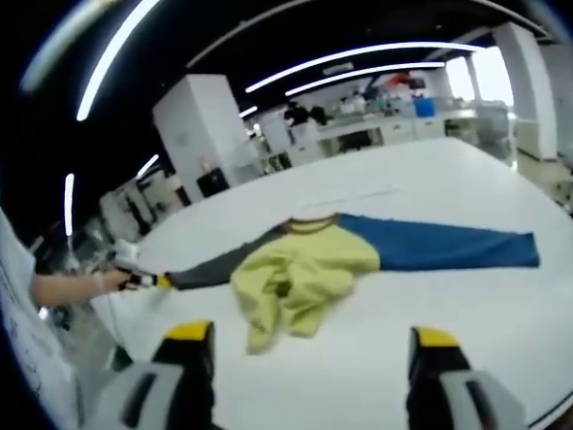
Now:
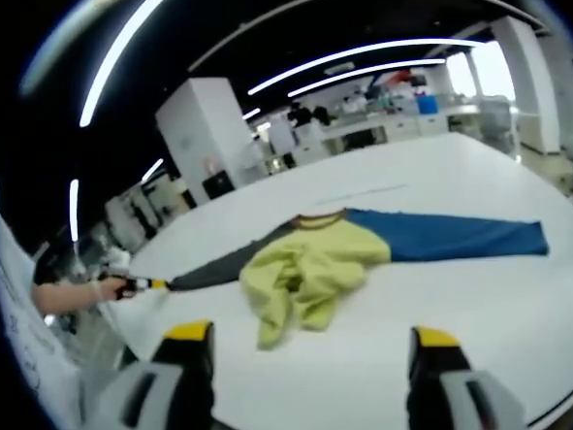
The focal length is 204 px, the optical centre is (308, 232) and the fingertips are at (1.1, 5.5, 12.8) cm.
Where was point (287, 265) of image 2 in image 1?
[277, 270]
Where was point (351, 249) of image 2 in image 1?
[341, 257]
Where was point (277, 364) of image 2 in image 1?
[268, 368]
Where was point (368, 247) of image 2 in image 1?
[358, 254]
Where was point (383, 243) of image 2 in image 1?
[373, 250]
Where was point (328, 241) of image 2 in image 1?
[318, 247]
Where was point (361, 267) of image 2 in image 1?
[350, 275]
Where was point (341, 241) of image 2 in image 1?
[332, 247]
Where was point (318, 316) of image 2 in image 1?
[305, 323]
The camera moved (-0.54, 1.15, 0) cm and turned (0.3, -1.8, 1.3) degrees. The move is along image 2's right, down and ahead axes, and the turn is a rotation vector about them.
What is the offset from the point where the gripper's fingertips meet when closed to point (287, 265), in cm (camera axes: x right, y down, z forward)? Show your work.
Match in image 1: (277, 270)
Lens distortion: small
With the camera's turn undone = (277, 270) rotated by (-0.3, 1.8, -1.3) degrees = (284, 272)
Parallax in y = 272 - 265 = 7 px, too small to triangulate
Depth by eye ≈ 35.0 cm
Right of the camera = (x - centre x) × depth / focal length = (287 - 308) × 35.0 / 204 = -3.6 cm
Down from the camera = (y - centre y) × depth / focal length = (265 - 232) × 35.0 / 204 = 5.7 cm
Offset = (right, down, depth) - fingertips = (-3.6, 5.7, 35.0) - (1.1, 5.5, 12.8) = (-4.7, 0.2, 22.2) cm
Between the fingers? no
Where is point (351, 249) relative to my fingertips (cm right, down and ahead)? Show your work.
Match in image 1: (341, 257)
Lens distortion: small
With the camera's turn undone = (341, 257) rotated by (-0.3, 1.8, -1.3) degrees = (348, 257)
Parallax in y = 257 - 249 = 8 px, too small to triangulate
Depth by eye ≈ 31.0 cm
Right of the camera = (x - centre x) × depth / focal length = (351 - 308) × 31.0 / 204 = 6.5 cm
Down from the camera = (y - centre y) × depth / focal length = (249 - 232) × 31.0 / 204 = 2.6 cm
Offset = (right, down, depth) - fingertips = (6.5, 2.6, 31.0) - (1.1, 5.5, 12.8) = (5.4, -2.9, 18.2) cm
Between the fingers? no
